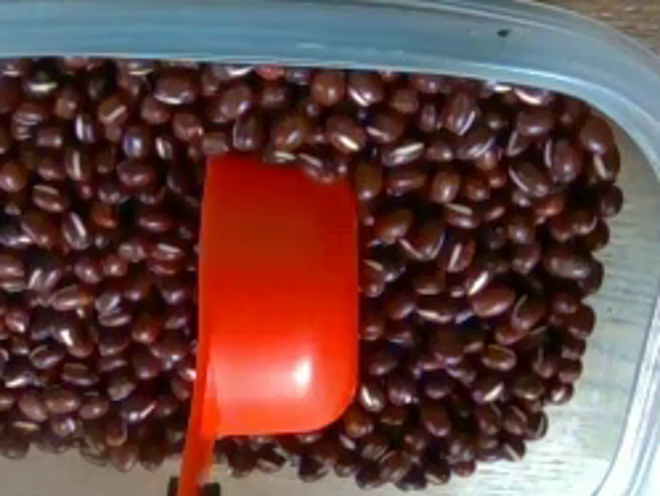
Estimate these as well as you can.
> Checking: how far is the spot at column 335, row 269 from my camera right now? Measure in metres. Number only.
0.157
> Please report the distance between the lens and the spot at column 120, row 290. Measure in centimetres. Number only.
16.7
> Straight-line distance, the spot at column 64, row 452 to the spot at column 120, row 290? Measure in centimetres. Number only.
4.4
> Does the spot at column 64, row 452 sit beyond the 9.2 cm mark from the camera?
Yes.
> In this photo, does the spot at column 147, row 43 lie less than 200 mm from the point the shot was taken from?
Yes.
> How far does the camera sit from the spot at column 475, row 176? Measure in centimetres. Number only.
16.0
